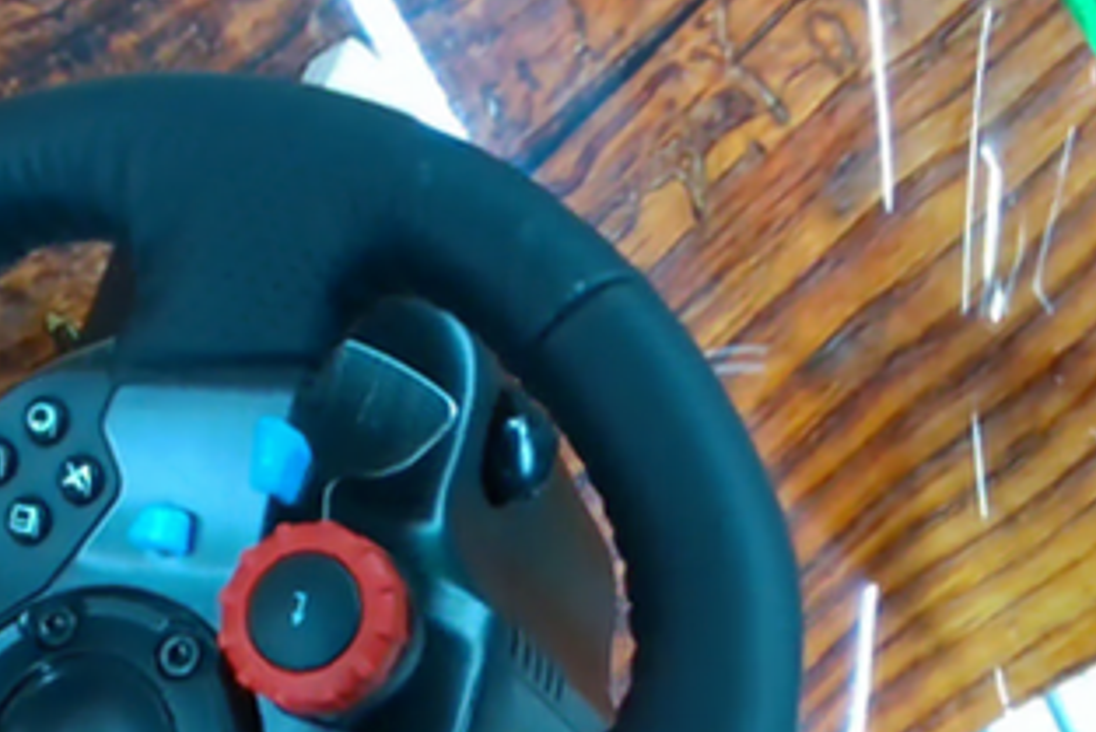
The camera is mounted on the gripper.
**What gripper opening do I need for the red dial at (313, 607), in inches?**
Around 1.4 in.

